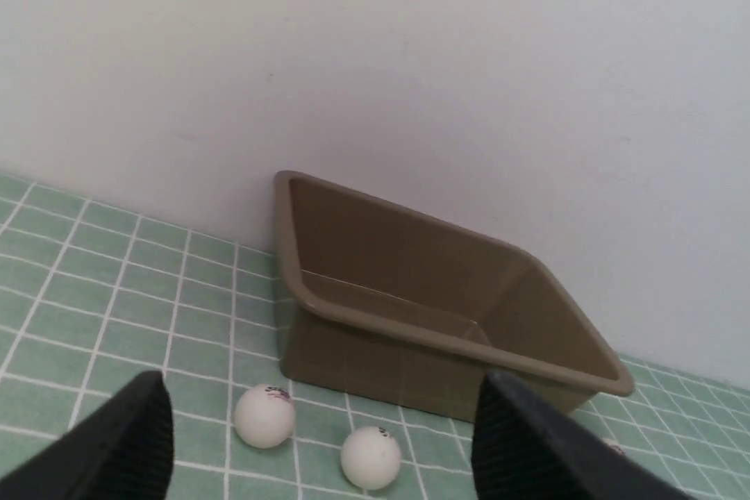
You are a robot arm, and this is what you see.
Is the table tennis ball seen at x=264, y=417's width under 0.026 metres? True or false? false
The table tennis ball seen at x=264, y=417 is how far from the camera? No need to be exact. 0.39 metres
